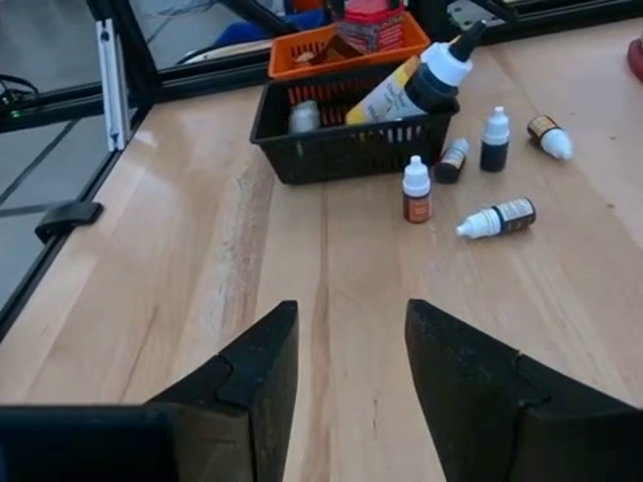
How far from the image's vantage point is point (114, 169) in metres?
0.47

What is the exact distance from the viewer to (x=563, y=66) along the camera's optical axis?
1.480 ft

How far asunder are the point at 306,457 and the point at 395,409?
0.163 ft

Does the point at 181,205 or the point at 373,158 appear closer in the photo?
the point at 373,158

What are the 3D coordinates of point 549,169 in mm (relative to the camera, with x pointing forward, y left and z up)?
(334, -173, 54)

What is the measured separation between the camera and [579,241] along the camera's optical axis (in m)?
0.28

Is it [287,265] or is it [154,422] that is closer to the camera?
[154,422]

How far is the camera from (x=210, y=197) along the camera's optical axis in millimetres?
388

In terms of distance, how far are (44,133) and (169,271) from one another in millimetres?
3102

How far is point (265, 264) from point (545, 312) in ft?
0.59

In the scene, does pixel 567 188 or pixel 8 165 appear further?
pixel 8 165

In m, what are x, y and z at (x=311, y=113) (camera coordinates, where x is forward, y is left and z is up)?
(0.413, 0.010, 0.121)

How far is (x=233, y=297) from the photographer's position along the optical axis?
294mm

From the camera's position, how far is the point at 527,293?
25.5 cm

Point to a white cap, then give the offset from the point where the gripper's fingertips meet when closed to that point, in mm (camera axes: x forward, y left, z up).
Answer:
(415, 190), offset (186, -56, 53)

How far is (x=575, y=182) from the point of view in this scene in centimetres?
31.8

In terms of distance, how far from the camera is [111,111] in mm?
502

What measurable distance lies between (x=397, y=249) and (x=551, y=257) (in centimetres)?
9.4
